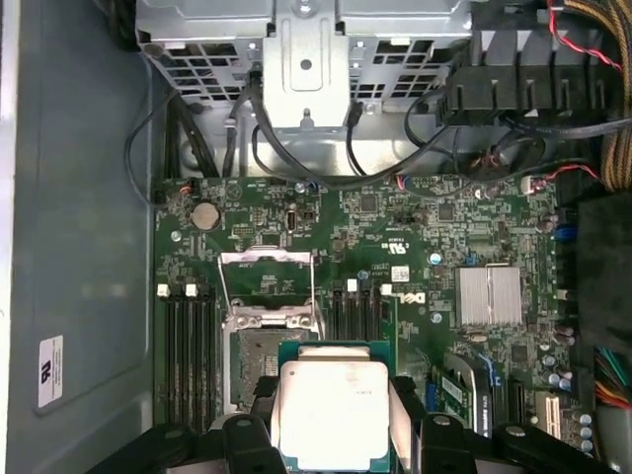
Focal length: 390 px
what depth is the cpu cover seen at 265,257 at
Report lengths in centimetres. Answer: About 29.4 cm from the camera.
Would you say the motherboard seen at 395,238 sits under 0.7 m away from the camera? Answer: Yep.
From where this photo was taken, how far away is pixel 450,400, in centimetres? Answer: About 24.4 cm from the camera.
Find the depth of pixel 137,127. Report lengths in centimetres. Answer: Maybe 26.6 cm.
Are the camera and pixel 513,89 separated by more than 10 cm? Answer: Yep.
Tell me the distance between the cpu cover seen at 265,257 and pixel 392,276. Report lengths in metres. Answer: Looks like 0.096 m.
